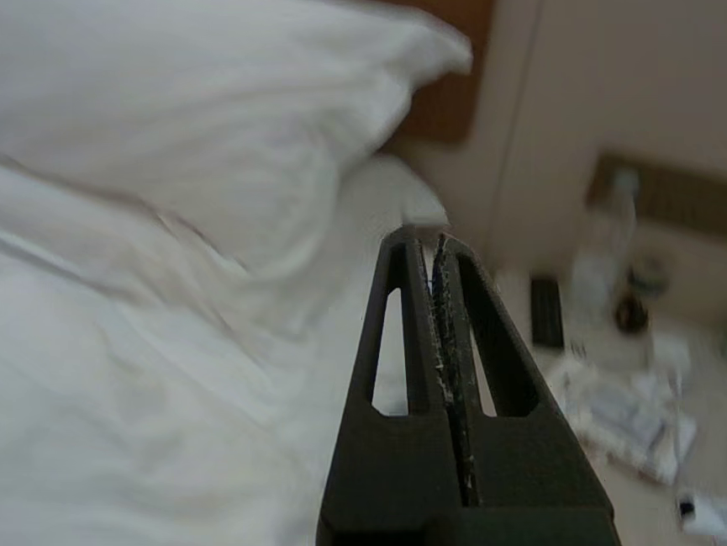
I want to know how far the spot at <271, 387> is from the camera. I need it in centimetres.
The camera sees the spot at <271, 387> at a depth of 58.7 cm.
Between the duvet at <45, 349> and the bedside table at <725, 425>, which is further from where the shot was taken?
As for the bedside table at <725, 425> and the duvet at <45, 349>, the farther away is the bedside table.
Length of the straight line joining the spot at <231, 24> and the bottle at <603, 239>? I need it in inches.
The vector from the spot at <231, 24> to the bottle at <603, 239> has a length of 22.2 in.
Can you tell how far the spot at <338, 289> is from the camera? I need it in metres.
The camera sees the spot at <338, 289> at a depth of 0.705 m.
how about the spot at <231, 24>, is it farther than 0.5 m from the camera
Yep.
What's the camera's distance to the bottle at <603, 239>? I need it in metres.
The camera is separated from the bottle at <603, 239> by 0.741 m.
